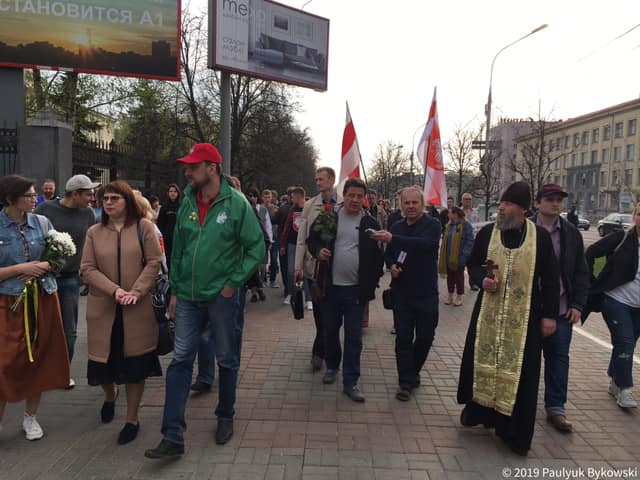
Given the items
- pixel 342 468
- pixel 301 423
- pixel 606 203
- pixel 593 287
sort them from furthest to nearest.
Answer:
pixel 606 203, pixel 593 287, pixel 301 423, pixel 342 468

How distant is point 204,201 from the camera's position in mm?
3578

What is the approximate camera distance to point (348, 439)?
12.0 feet

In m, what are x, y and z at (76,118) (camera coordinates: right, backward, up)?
(-11.07, -22.36, 5.52)

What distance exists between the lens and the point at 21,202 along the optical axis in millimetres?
3600

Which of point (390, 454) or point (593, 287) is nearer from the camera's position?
point (390, 454)

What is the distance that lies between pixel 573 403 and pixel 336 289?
7.80 feet

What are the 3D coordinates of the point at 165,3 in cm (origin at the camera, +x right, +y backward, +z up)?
(-447, -1423, 684)

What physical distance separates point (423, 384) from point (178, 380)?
8.25 feet

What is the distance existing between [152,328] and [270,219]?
6357 mm

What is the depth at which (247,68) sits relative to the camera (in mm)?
10859

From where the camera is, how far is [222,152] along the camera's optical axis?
33.3 ft

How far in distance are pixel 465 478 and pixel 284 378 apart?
220cm

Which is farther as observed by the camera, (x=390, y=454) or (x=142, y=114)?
(x=142, y=114)

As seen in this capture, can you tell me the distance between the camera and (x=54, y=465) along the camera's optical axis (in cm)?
320

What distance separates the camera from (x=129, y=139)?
23.5 meters

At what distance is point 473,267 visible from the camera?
154 inches

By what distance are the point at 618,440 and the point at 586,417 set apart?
0.41 meters

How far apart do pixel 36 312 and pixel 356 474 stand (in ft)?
8.41

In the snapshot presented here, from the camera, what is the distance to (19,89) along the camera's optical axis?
12141mm

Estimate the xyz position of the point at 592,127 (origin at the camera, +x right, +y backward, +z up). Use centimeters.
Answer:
(4086, -7375, 1687)

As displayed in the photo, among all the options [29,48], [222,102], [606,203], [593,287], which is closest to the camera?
[593,287]
